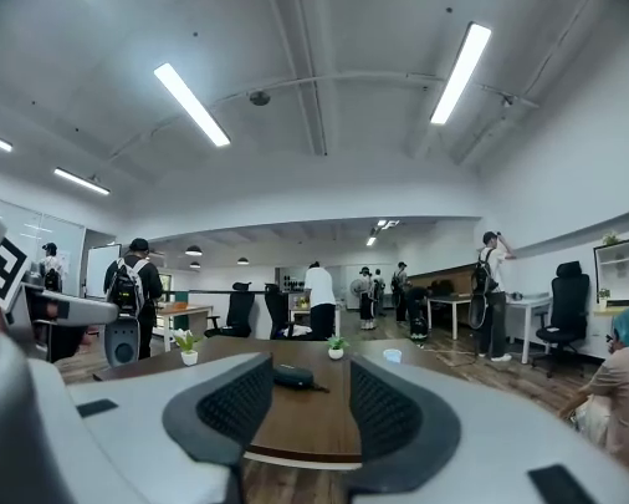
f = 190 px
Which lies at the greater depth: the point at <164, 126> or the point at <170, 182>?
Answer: The point at <170, 182>
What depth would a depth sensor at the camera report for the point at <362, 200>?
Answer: Approx. 2.94 m
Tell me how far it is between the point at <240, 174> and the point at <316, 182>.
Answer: Approx. 1.48 m
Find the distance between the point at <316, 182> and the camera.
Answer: Approx. 3.09 m
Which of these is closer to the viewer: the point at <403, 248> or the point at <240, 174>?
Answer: The point at <240, 174>
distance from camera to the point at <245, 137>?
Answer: Approx. 2.88 m
